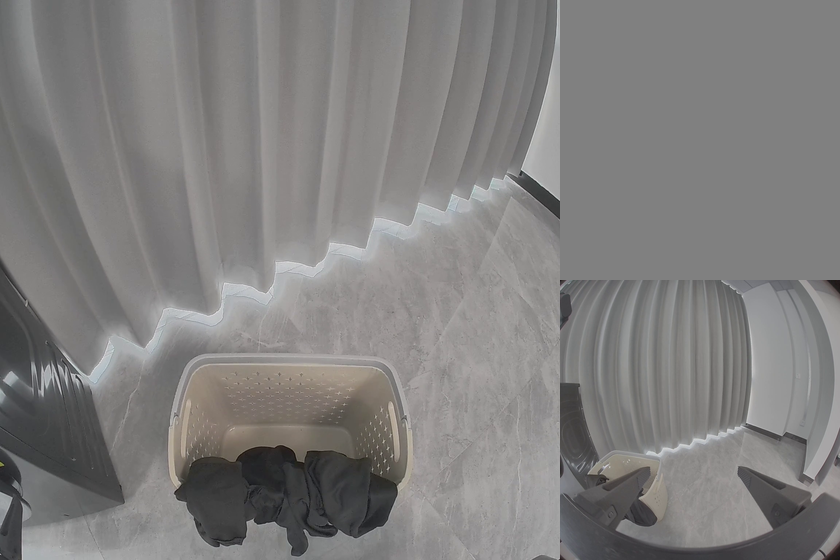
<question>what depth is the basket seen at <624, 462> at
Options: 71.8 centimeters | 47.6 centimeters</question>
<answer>47.6 centimeters</answer>
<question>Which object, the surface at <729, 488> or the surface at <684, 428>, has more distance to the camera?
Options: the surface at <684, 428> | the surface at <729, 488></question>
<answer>the surface at <684, 428></answer>
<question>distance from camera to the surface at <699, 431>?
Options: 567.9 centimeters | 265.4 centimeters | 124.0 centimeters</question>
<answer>124.0 centimeters</answer>
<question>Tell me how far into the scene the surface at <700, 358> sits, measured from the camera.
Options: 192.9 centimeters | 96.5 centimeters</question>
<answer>96.5 centimeters</answer>
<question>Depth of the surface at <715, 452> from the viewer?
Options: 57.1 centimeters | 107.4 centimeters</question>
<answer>107.4 centimeters</answer>
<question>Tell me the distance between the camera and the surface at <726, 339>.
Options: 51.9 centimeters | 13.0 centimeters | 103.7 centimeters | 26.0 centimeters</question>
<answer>103.7 centimeters</answer>
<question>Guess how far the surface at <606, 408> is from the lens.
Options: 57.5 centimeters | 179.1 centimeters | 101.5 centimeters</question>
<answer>57.5 centimeters</answer>
